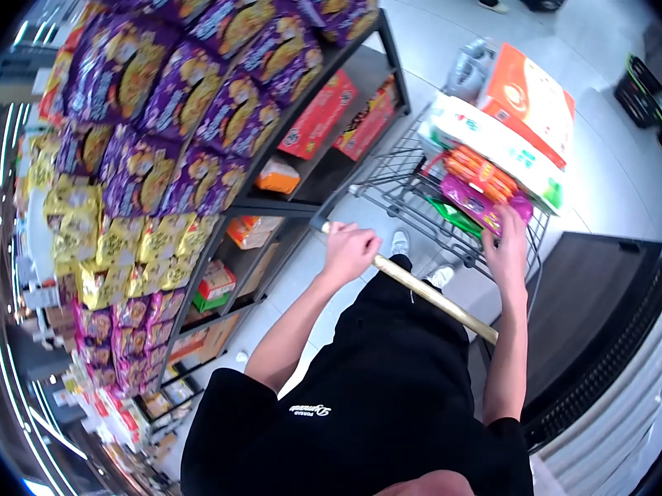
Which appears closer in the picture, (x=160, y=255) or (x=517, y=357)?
(x=517, y=357)

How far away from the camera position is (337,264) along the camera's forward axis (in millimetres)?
446

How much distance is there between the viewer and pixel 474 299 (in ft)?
3.847

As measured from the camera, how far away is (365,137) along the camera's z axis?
116.2 cm

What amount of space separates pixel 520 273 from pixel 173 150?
2.329ft

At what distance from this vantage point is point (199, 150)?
0.489m

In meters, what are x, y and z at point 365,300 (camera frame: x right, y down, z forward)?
(0.090, 0.139, 0.655)

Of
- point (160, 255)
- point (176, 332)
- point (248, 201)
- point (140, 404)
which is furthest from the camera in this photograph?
point (140, 404)

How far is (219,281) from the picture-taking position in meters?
1.178

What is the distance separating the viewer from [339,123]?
91.9 centimetres

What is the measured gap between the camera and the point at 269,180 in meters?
0.882

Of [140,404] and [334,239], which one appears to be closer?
[334,239]

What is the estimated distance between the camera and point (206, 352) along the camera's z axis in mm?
1821

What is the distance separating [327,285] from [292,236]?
3.607 feet

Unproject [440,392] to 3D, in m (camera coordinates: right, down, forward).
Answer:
(0.152, 0.202, 0.287)

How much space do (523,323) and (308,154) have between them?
0.886 m

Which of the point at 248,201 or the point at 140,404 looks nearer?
the point at 248,201

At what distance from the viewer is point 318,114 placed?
0.815 metres

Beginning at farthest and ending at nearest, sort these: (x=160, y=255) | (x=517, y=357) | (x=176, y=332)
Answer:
1. (x=176, y=332)
2. (x=160, y=255)
3. (x=517, y=357)

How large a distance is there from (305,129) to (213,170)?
15.48 inches

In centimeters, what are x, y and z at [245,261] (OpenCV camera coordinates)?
(-43.3, 6.8, 122.9)

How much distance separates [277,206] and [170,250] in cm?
42.3

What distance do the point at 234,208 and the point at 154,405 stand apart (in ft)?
8.985
